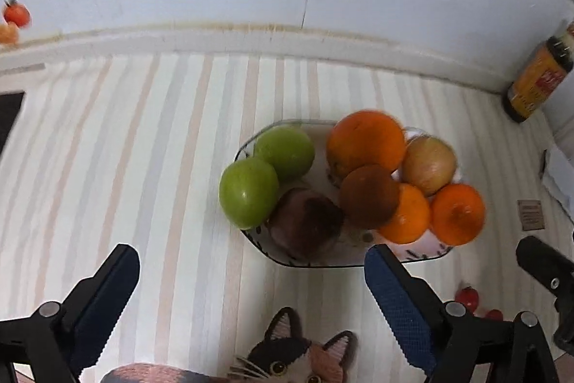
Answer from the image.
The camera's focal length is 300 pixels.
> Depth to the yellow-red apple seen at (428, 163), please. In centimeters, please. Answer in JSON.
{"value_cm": 26.9}
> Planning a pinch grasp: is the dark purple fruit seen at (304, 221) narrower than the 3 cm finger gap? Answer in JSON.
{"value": false}
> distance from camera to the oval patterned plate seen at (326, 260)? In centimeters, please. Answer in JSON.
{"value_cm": 26.4}
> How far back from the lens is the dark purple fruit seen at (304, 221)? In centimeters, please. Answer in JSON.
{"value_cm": 23.5}
